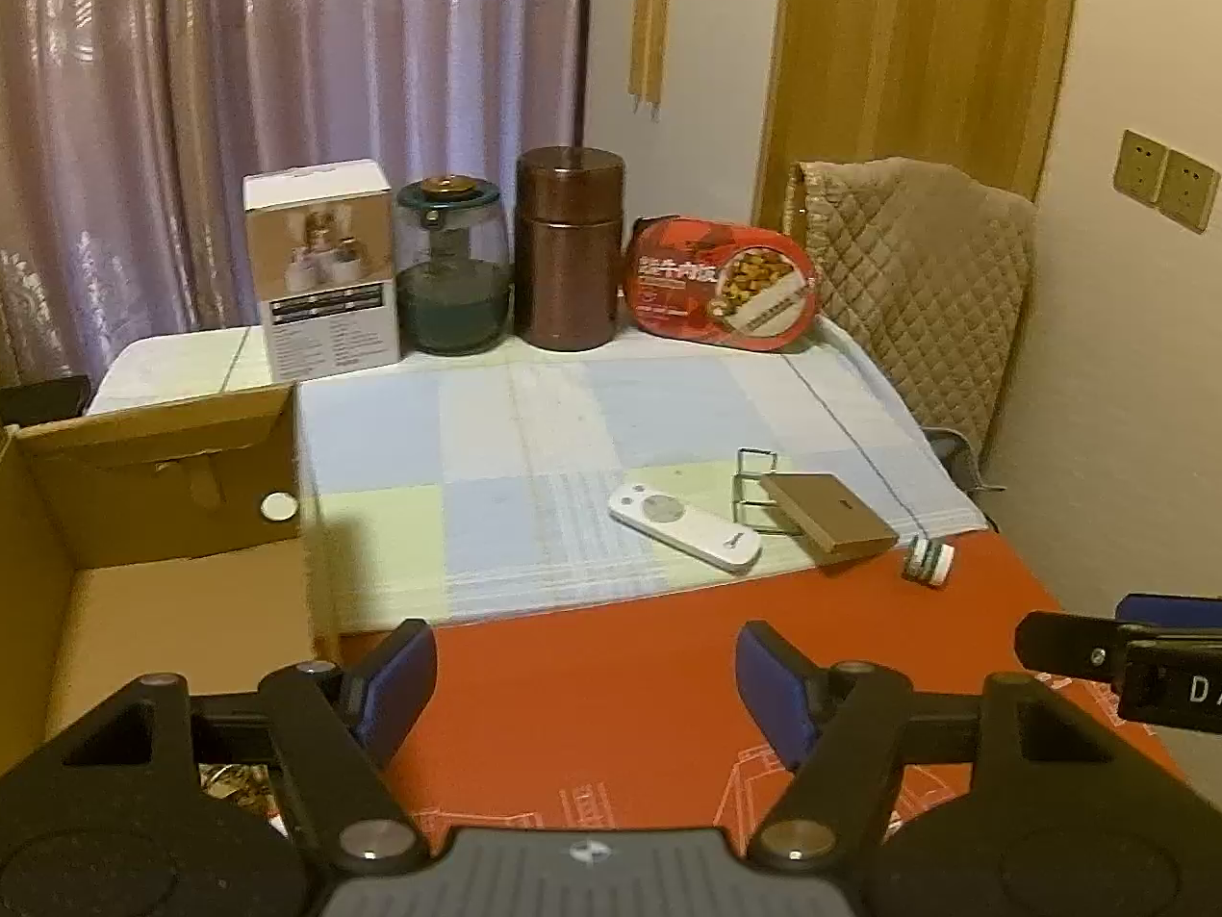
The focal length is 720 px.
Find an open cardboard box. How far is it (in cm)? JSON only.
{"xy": [125, 510], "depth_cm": 42.4}
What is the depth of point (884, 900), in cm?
4.9
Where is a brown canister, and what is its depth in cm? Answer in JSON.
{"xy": [568, 246], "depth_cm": 68.0}
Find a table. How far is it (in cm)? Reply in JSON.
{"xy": [607, 666], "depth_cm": 43.0}
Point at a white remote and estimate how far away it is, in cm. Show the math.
Position in the image: (685, 525)
Opposite edges: (610, 496), (758, 560)
Span in pixels = √((758 - 610)² + (560 - 496)²) = 161 px
True span ≈ 12.0 cm
Depth = focal length × true span / span in pixels = 720 × 12.0 / 161 = 53.7 cm
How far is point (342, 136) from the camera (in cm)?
136.7
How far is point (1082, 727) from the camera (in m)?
0.07
